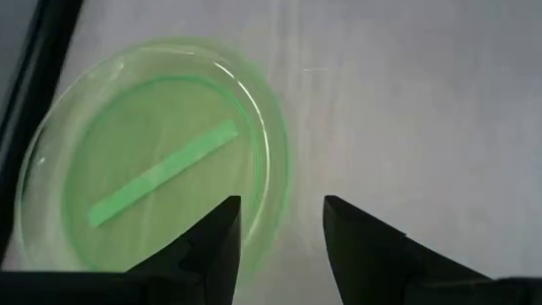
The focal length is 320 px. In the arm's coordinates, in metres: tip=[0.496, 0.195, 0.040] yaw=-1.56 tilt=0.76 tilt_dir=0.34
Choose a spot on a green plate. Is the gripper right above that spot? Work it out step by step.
Green plate: at (160, 140)
Where the gripper would land: (298, 222)
Error right in the image ≈ -0.072 m
Error up in the image ≈ 0.048 m
Image right, in the arm's axes = (cos(yaw), sin(yaw)) = (cos(-1.56), sin(-1.56)) = (0.011, -1.000)
Image up, in the arm's axes = (-sin(yaw), cos(yaw)) = (1.000, 0.011)
Move = error right · image right + error up · image up = -0.072 · (0.011, -1.000) + 0.048 · (1.000, 0.011) = (0.047, 0.073) m
Goal = tip + move = (0.496, 0.195) + (0.047, 0.073) = (0.543, 0.268) m
Length of the move = √(0.047² + 0.073²) = 0.087 m
Lined up (within 0.02 m)? 0.087 ≥ 0.02, so no
